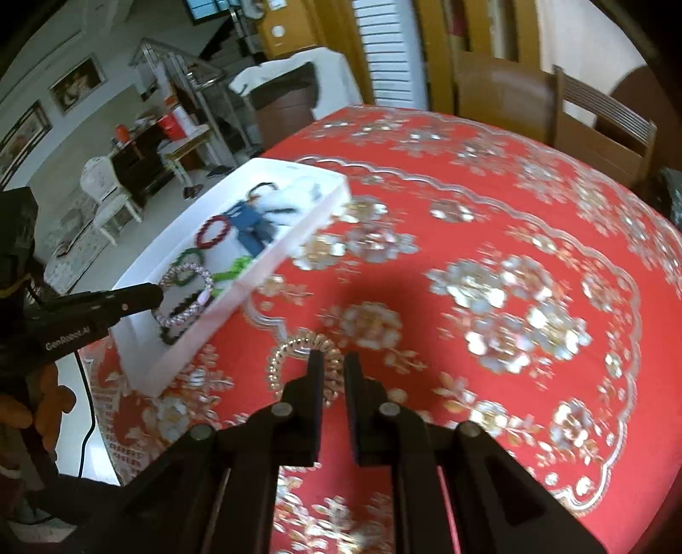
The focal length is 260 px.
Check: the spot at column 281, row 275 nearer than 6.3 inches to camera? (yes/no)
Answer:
no
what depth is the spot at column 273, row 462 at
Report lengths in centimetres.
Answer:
about 5.9 centimetres
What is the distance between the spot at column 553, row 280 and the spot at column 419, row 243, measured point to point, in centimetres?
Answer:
about 15.2 centimetres
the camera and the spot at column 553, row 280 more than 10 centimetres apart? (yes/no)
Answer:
yes
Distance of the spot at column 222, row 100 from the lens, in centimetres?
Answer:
about 168.7 centimetres
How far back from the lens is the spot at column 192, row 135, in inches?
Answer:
about 78.5 inches
